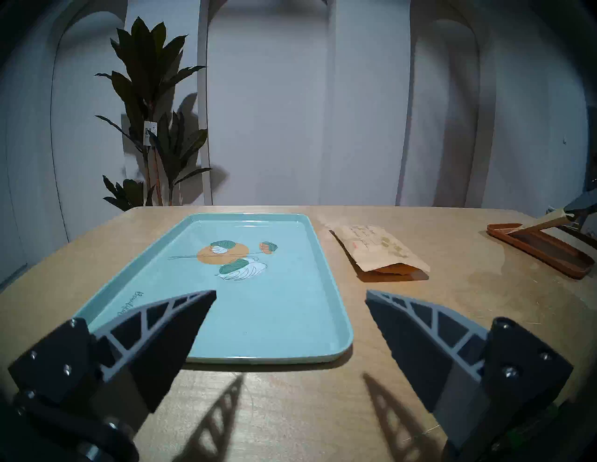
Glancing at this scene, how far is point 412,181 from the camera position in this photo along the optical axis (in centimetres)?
174.1

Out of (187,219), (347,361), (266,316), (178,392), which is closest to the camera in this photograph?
(178,392)

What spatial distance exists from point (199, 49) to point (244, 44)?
31.3 cm

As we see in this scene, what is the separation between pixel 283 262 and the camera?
0.293 m

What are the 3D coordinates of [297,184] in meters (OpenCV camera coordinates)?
(0.021, -0.331, 1.637)

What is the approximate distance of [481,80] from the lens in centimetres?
150.7

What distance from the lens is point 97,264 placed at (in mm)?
276

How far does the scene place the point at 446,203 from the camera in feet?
6.016

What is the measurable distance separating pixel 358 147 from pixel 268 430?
1540mm

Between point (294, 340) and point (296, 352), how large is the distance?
0.039 ft

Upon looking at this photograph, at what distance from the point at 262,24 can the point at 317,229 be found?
1600 millimetres

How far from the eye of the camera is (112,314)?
186 millimetres

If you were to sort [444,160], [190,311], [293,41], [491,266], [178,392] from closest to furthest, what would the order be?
[190,311] < [178,392] < [491,266] < [293,41] < [444,160]

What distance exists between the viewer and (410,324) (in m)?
0.077

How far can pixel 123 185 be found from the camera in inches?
40.24

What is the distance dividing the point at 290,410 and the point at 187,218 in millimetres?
385

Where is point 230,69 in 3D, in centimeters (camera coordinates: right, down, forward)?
(-41.3, -104.1, 135.4)

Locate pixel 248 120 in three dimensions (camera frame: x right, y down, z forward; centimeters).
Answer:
(-31.2, -73.0, 147.1)

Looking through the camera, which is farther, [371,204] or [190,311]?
[371,204]

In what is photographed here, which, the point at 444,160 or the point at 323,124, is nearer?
the point at 323,124

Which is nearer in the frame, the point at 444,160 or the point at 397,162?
the point at 397,162

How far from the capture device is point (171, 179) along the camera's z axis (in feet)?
4.061

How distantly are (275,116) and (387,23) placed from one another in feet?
3.066
